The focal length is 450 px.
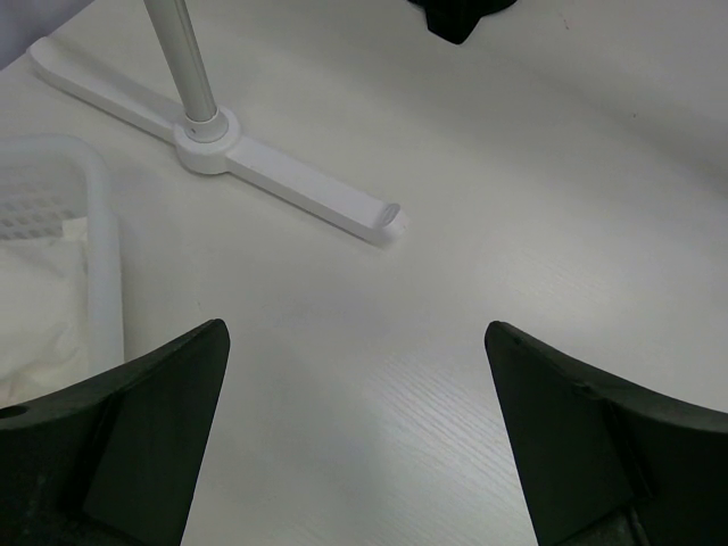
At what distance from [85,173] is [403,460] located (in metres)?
0.281

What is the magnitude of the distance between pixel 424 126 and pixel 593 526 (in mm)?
380

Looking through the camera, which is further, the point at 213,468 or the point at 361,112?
the point at 361,112

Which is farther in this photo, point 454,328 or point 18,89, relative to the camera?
point 18,89

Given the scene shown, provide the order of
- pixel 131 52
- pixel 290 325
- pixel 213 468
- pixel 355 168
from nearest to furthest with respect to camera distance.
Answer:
pixel 213 468, pixel 290 325, pixel 355 168, pixel 131 52

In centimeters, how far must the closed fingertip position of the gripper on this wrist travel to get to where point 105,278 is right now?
17.5

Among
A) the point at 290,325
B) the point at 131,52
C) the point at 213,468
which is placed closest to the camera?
the point at 213,468

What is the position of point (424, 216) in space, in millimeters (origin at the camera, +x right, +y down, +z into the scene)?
(51, -52, 381)

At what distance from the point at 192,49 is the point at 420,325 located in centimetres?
25.7

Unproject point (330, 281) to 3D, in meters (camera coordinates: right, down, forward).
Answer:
(-0.028, 0.004, 0.357)

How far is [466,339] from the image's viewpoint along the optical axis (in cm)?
34.6

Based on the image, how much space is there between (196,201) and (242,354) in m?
0.140

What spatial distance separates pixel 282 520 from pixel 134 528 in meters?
0.238

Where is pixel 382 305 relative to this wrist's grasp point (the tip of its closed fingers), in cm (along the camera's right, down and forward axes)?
(1.5, 0.3, 20.3)

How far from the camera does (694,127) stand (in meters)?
0.427

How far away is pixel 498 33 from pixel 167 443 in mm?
498

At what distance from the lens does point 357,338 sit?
13.48 inches

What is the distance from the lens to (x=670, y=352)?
34.9cm

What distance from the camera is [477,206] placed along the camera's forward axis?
38.7 cm

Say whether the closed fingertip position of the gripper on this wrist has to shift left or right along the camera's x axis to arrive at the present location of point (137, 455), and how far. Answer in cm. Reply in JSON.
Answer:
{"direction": "left", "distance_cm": 4.4}

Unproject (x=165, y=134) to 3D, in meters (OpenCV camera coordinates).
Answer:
(-0.175, -0.124, 0.384)

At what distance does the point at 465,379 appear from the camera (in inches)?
13.19

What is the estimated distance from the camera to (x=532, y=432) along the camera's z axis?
0.366ft

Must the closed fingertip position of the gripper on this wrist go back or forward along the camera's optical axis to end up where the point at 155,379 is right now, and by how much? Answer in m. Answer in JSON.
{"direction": "back", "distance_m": 0.053}

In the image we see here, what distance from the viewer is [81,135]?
0.395 metres

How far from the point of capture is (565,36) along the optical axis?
1.517 ft

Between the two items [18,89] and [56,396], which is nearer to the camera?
[56,396]
